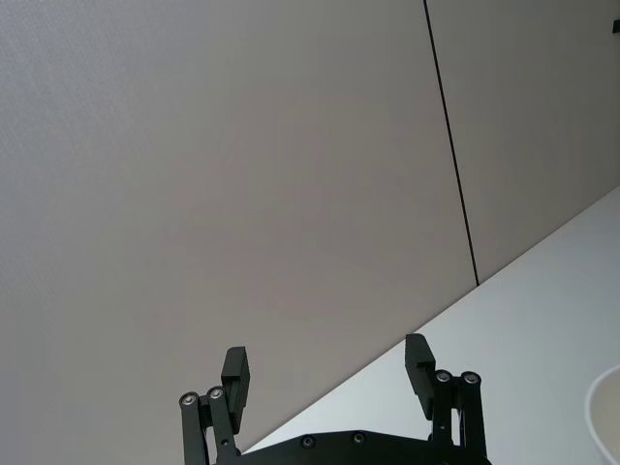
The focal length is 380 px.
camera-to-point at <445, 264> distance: 47.7 cm
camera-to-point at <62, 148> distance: 26.8 cm
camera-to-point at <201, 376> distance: 34.2 cm
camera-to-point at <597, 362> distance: 36.8 cm
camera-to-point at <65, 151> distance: 26.9 cm
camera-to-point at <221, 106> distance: 31.7 cm
